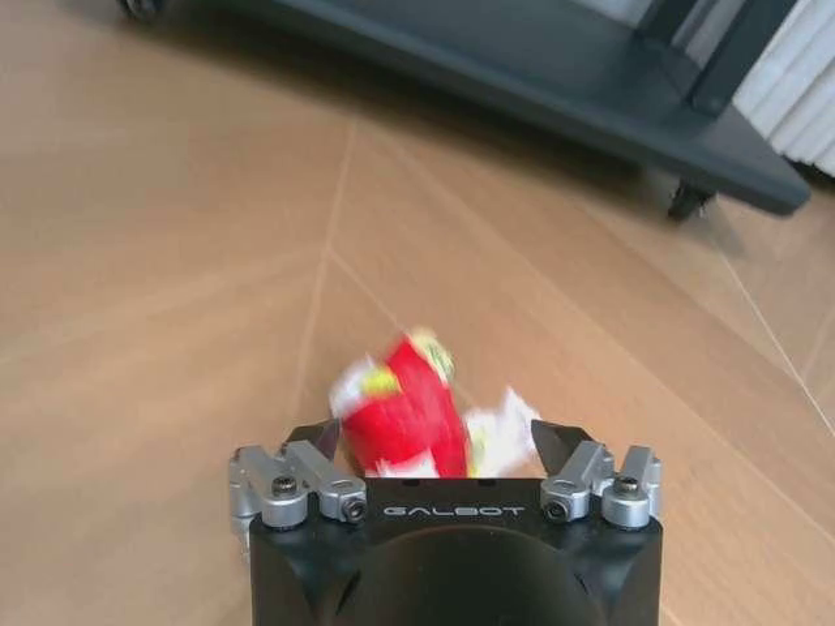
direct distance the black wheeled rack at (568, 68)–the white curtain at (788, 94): 46.2 cm.
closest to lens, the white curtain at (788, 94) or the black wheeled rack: The black wheeled rack.
